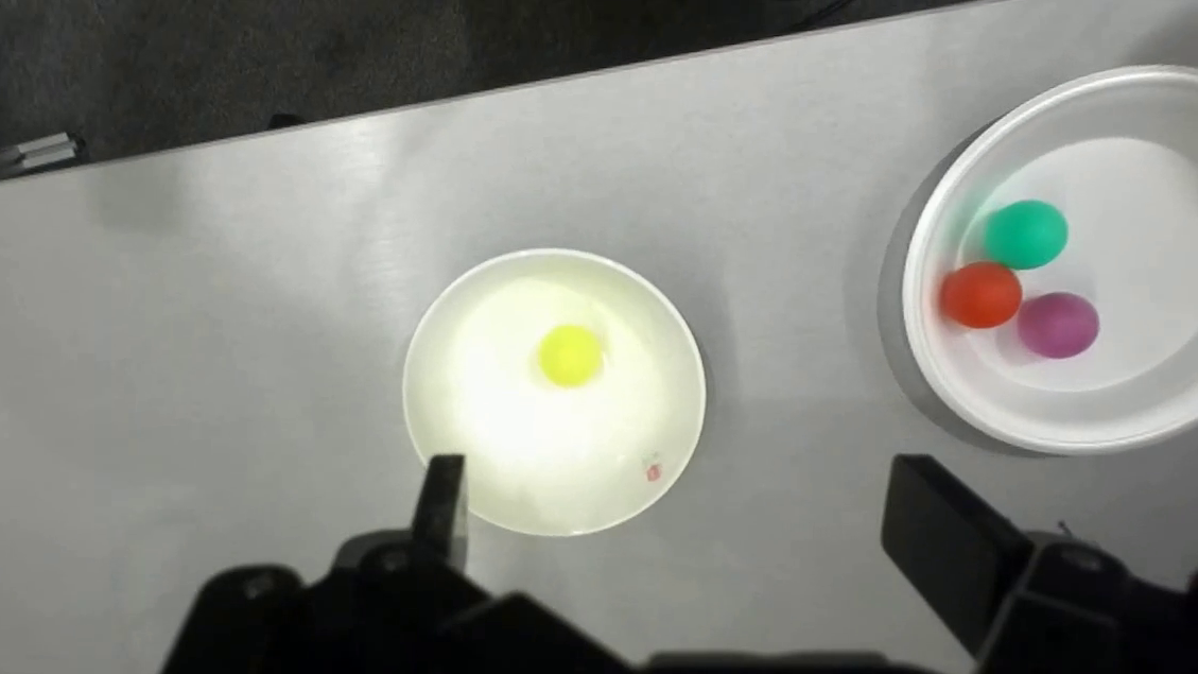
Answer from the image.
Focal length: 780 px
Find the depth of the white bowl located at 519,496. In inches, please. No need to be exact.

Roughly 20 inches

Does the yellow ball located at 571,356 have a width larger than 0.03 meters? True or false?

True

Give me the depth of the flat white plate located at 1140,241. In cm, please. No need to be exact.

Roughly 46 centimeters

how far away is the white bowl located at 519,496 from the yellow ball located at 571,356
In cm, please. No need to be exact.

Roughly 10 centimeters

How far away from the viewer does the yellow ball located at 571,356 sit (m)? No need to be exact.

Roughly 0.48 meters

